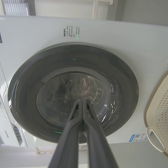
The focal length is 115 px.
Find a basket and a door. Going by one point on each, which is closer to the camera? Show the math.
Basket: at (163, 98), depth ≈ 48.6 cm
Door: at (24, 77), depth ≈ 35.0 cm
Compare the depths: 35.0 < 48.6
Answer: door
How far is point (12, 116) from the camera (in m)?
0.495
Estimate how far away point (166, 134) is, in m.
0.484
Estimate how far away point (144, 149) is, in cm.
74.8
